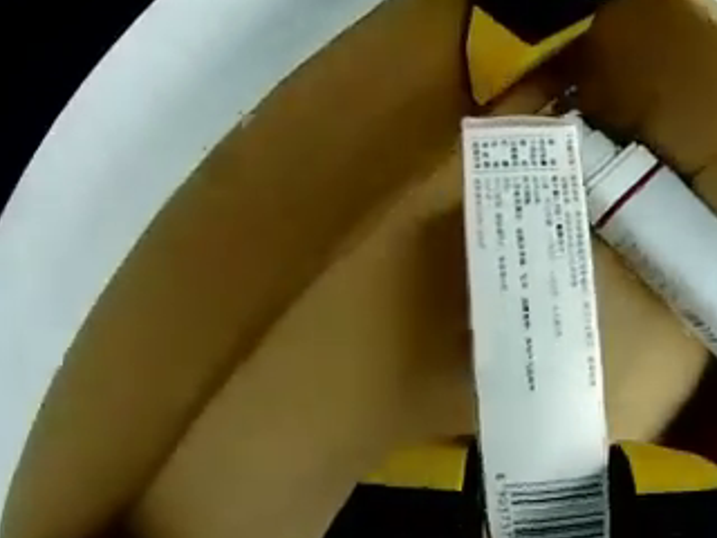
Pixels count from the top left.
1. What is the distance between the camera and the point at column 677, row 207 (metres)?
0.119 m
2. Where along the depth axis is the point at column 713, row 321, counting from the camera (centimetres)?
11.5 cm
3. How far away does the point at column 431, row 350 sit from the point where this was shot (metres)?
0.161 m
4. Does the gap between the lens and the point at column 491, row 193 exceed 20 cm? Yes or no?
No
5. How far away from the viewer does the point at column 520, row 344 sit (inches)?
3.8 in
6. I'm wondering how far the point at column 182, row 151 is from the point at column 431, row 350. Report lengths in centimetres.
14.5 cm
